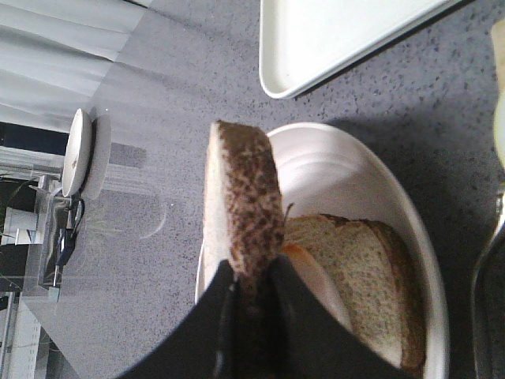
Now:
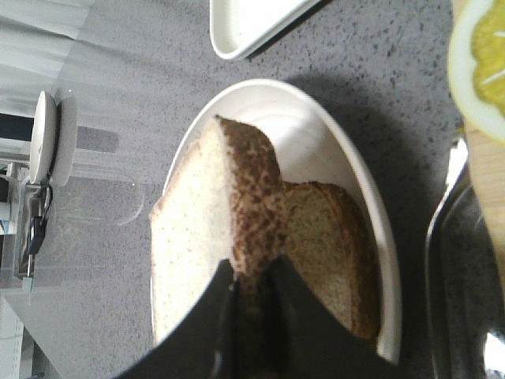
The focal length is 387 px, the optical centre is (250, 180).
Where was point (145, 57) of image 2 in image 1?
[188, 85]
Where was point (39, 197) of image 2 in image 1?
[70, 210]
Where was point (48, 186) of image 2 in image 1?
[80, 199]
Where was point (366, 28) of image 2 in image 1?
[412, 82]
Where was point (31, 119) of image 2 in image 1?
[66, 134]
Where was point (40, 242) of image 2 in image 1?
[70, 254]
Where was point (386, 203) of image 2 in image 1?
[431, 242]
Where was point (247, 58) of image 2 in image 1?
[293, 98]
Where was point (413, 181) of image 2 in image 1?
[457, 224]
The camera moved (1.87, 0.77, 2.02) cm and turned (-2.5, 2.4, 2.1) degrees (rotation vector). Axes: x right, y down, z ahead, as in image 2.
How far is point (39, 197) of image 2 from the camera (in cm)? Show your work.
Same point in image 1: (70, 210)
Lens distortion: small
Without the rotation = (70, 210) rotated by (2.5, -2.4, -2.1) degrees = (51, 200)
Parallax in x = 51 - 39 = 12 px
Pixels from centre = 51 - 250 = -199 px
Depth = (focal length · move right - pixels from centre · move ahead) / parallax = (387 · 1.87 - (-199) · 2.02) / 12 = (723.69 - (-401.98)) / 12 = 1125.67 / 12 = 93.8 cm
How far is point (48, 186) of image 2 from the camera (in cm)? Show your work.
Same point in image 1: (80, 199)
Lens distortion: small
Without the rotation = (80, 199) rotated by (2.5, -2.4, -2.1) degrees = (61, 189)
Parallax in x = 61 - 48 = 13 px
Pixels from centre = 61 - 250 = -189 px
Depth = (focal length · move right - pixels from centre · move ahead) / parallax = (387 · 1.87 - (-189) · 2.02) / 13 = (723.69 - (-381.78)) / 13 = 1105.47 / 13 = 85.0 cm
